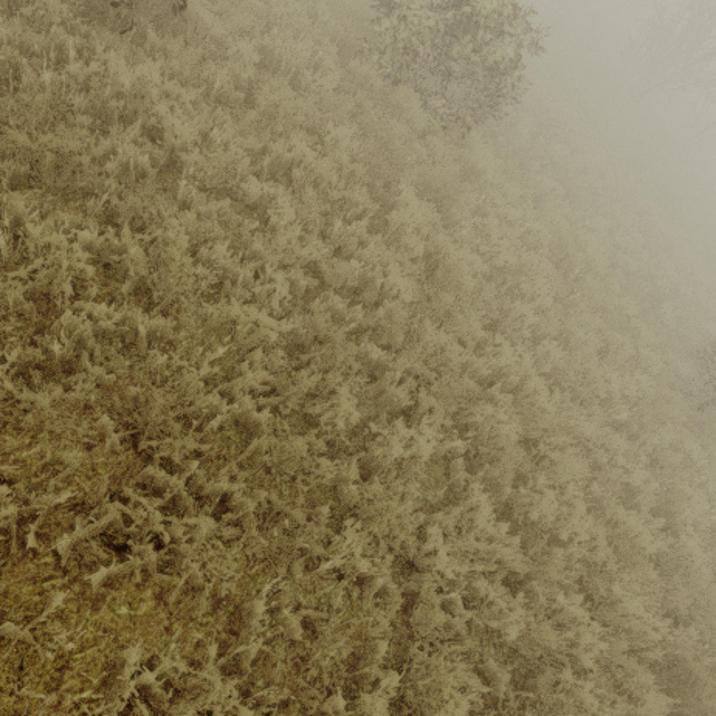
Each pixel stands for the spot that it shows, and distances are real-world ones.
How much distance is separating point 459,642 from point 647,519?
4.02 meters

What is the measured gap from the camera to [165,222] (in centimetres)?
458

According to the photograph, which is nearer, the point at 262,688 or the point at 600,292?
the point at 262,688

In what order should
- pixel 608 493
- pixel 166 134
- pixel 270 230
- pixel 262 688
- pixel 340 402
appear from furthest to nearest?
pixel 608 493 → pixel 270 230 → pixel 166 134 → pixel 340 402 → pixel 262 688

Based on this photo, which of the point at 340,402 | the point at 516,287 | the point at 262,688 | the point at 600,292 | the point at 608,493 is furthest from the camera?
the point at 600,292

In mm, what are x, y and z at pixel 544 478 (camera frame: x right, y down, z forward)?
(2130, 1333, 5634)

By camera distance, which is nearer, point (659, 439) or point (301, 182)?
point (301, 182)

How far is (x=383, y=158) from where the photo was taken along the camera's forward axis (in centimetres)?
728

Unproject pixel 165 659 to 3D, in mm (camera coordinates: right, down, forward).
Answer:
(-1238, 1936, 3532)

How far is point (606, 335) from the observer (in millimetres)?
8672

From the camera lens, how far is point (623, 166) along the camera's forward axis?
47.8 feet

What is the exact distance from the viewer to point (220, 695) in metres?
3.19

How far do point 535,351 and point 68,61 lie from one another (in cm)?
682

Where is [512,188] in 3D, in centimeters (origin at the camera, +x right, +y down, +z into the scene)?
(292, -321, 889)

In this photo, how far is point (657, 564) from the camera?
22.6ft

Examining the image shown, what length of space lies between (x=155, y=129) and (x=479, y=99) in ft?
20.7

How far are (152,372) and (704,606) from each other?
23.4ft

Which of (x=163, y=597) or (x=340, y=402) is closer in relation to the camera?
(x=163, y=597)

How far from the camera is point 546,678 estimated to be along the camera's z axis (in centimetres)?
471

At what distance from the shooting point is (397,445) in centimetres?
477

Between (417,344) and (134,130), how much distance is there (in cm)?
368

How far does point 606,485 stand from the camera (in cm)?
657

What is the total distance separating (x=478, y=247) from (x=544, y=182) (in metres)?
3.62
